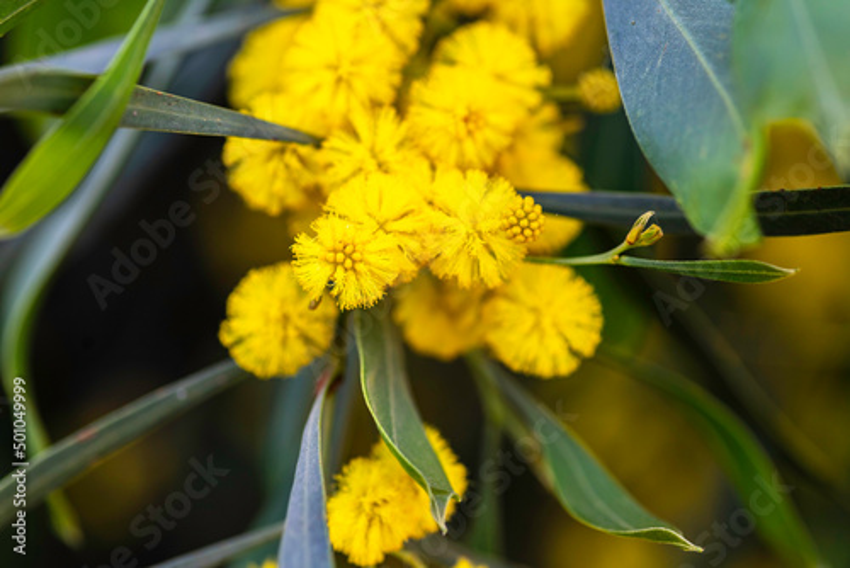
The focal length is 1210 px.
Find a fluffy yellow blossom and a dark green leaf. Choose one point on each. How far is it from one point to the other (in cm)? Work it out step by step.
Fluffy yellow blossom: at (339, 68), depth ≈ 13.1 cm
Dark green leaf: at (580, 471), depth ≈ 14.4 cm
Difference in the image plane ≈ 5.3 cm
Depth difference = 14.4 − 13.1 = 1.3 cm
Distance = √(difference in the image plane² + depth difference²) = √(5.3² + 1.3²) = 5.5 cm
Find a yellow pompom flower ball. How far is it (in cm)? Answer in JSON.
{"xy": [274, 162], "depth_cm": 13.2}
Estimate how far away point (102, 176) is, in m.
0.16
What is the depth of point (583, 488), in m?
0.14
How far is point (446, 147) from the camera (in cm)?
12.8
